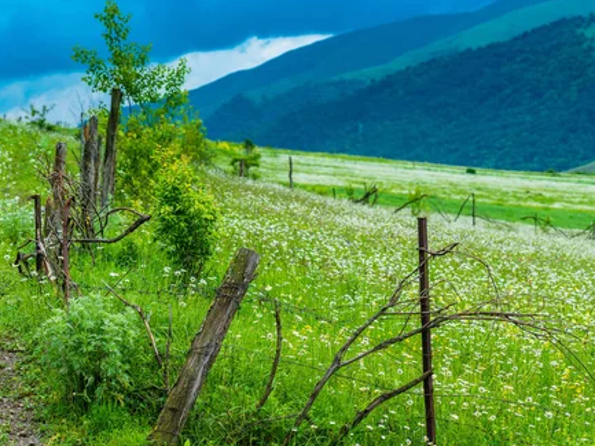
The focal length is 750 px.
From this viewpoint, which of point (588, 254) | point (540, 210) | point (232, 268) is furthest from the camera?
point (540, 210)

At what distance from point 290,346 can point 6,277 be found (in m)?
6.50

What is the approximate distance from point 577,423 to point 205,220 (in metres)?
7.92

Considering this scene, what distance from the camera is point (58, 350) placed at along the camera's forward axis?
9.77 metres

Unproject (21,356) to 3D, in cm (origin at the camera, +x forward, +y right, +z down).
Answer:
(1131, -417, 201)

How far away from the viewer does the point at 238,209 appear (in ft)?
89.3

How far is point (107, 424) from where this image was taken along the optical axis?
9427 mm

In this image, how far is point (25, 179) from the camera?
1042 inches

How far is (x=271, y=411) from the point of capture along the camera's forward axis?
31.7 feet

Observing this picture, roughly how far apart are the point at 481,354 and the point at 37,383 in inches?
274

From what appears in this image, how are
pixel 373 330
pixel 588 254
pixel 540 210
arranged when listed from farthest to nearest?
pixel 540 210 > pixel 588 254 > pixel 373 330

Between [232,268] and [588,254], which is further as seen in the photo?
[588,254]

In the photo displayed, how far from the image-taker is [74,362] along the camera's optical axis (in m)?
9.67

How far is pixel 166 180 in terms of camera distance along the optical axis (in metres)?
15.2

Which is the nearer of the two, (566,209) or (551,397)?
(551,397)

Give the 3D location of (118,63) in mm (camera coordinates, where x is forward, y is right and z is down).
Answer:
(23055, -5453, -4863)

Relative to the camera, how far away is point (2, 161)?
28.7m

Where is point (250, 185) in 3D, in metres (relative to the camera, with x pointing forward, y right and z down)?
(43.56, -2.71, -2.15)

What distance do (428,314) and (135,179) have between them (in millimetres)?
15772

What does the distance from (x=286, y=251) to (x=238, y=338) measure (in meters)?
7.56

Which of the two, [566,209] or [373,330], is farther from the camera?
[566,209]

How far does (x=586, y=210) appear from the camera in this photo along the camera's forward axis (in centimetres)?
7592

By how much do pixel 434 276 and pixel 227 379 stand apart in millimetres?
10191
